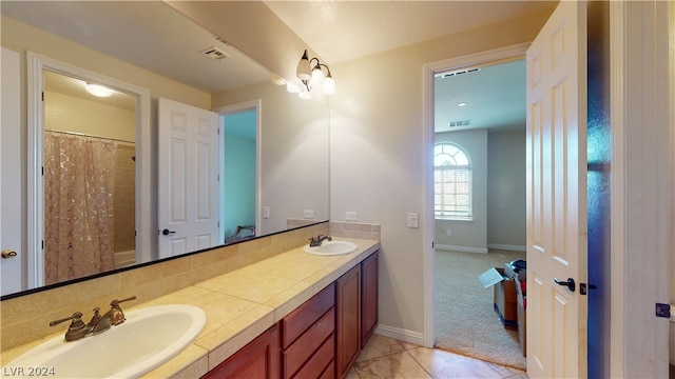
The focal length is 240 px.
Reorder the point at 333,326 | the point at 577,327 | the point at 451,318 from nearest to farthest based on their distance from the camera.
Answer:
the point at 577,327 → the point at 333,326 → the point at 451,318

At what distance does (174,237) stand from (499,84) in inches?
149

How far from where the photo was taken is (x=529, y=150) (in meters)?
1.65

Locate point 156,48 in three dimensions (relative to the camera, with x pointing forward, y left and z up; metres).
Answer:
(1.15, 0.85, 0.67)

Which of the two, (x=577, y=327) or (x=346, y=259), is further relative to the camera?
(x=346, y=259)

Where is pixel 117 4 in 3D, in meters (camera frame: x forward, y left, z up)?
(1.01, 0.91, 0.77)

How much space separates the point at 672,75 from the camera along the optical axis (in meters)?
1.05

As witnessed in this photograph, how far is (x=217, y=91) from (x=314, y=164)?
108 centimetres

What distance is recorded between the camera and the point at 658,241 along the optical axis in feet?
3.15

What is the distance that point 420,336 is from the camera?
2.07 m

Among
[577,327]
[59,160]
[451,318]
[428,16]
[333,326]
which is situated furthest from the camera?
[451,318]

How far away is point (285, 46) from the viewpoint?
1.93m

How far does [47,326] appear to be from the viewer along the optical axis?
0.78 metres

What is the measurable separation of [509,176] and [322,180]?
4.94 m

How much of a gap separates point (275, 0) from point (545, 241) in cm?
230

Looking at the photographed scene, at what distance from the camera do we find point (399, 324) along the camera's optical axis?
2.15 m

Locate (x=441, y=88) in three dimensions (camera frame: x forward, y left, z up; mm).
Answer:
(3230, -1377, 1335)

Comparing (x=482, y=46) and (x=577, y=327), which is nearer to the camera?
(x=577, y=327)

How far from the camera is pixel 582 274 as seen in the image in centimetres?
109

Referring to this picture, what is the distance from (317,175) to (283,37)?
117cm

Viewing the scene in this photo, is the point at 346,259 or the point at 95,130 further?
the point at 346,259

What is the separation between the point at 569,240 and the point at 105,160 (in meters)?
2.07

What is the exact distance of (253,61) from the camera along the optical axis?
1.68 meters
